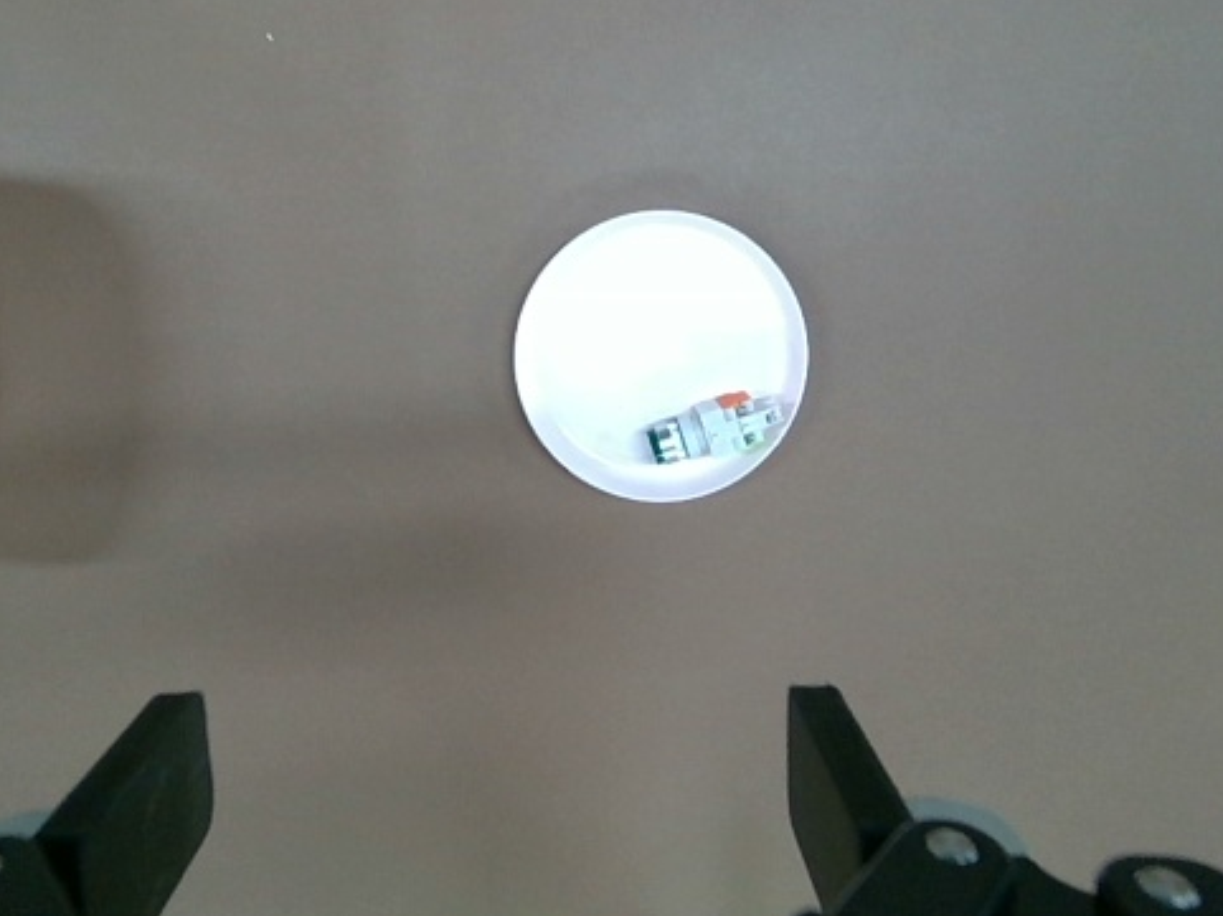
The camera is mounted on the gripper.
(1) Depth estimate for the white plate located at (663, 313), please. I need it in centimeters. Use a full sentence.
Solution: Along the camera's viewing axis, the white plate located at (663, 313) is 62.6 centimeters out.
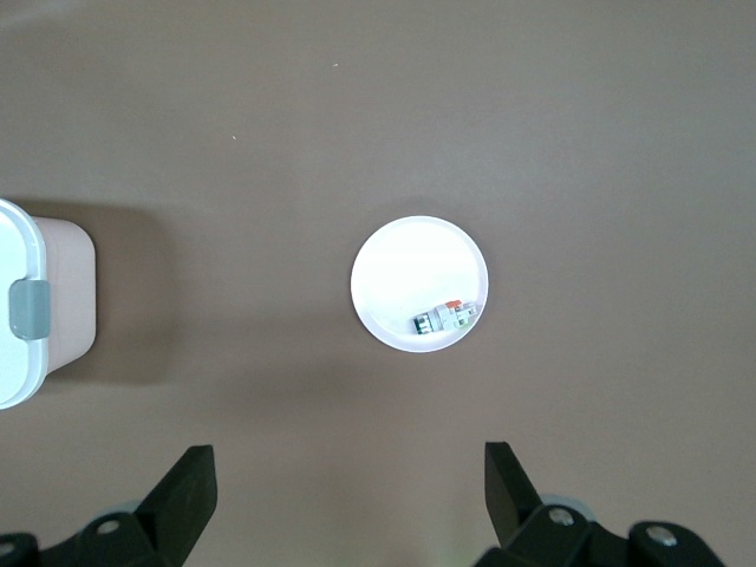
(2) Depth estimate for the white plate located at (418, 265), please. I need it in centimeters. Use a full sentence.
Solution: Along the camera's viewing axis, the white plate located at (418, 265) is 62.3 centimeters out.
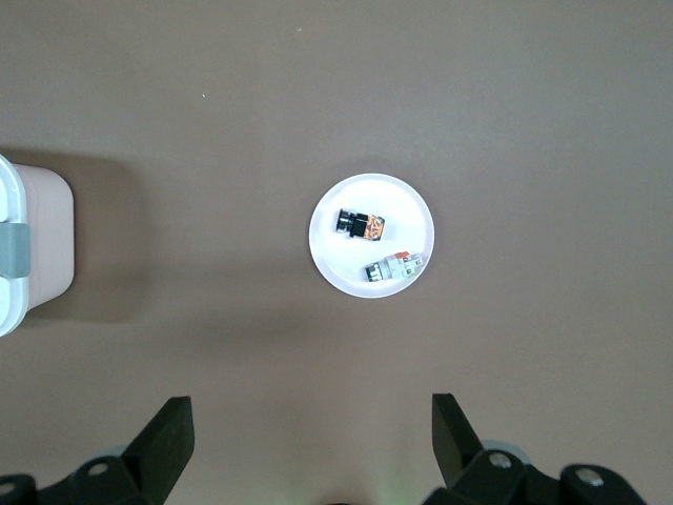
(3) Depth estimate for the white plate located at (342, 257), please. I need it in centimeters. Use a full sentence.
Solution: Along the camera's viewing axis, the white plate located at (342, 257) is 61.7 centimeters out.
